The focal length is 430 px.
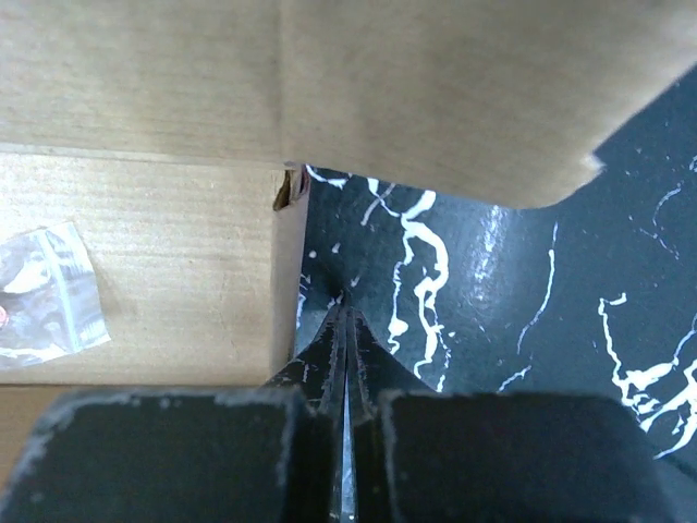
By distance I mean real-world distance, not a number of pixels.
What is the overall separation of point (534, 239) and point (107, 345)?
6.29 inches

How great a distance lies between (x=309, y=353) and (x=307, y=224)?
0.181ft

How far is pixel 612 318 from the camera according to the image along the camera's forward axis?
167mm

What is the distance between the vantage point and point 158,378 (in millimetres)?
164

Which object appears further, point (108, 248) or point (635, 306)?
point (635, 306)

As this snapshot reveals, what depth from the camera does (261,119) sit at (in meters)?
0.13

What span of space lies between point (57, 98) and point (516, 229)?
149 millimetres

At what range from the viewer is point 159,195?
13.6 cm

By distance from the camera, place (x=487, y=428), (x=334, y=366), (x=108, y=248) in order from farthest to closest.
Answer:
(x=108, y=248) → (x=334, y=366) → (x=487, y=428)

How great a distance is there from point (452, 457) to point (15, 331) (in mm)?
173

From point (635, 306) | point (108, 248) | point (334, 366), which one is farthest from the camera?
point (635, 306)

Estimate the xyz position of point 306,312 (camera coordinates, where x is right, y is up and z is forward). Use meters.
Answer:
(-0.017, -0.017, 0.157)

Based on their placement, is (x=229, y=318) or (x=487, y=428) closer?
(x=487, y=428)

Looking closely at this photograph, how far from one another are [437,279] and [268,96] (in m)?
0.08

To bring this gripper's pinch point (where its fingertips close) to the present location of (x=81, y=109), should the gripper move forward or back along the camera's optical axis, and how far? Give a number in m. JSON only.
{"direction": "back", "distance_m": 0.027}

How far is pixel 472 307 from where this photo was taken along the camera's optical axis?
0.16 meters

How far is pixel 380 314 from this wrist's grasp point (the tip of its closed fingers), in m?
0.02

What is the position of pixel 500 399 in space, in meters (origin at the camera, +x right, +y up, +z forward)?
(0.012, -0.011, 0.034)

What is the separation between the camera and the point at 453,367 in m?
0.17

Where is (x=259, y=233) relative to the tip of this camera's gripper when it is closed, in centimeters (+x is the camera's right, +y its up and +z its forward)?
(-2.9, 3.0, -0.7)

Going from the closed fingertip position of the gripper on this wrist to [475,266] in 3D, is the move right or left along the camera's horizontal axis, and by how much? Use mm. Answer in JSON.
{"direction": "right", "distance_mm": 46}

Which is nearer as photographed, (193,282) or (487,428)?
(487,428)

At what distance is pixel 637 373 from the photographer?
7.01 inches

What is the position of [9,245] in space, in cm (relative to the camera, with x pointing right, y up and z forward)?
(-11.3, 0.7, 13.9)

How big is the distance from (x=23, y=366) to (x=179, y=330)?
0.195ft

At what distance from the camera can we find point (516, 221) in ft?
0.49

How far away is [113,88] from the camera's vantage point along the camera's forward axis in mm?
121
